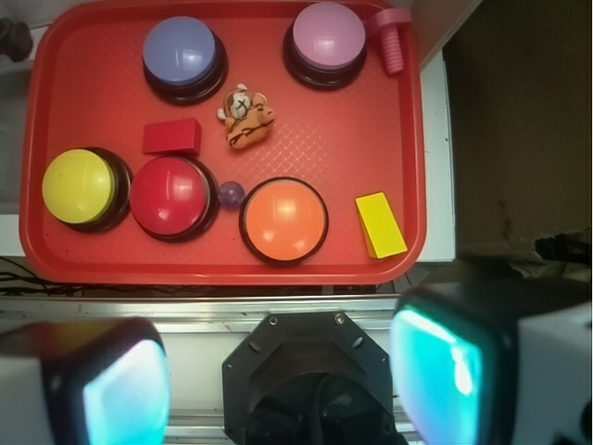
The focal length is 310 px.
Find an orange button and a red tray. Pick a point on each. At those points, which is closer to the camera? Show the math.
Orange button: pixel (283, 222), depth: about 26.9 cm
Red tray: pixel (344, 158), depth: about 30.6 cm
Depths: 26.9 < 30.6
Closer: orange button
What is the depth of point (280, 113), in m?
0.306
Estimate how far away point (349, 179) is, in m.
0.306
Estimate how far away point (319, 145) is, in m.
0.306
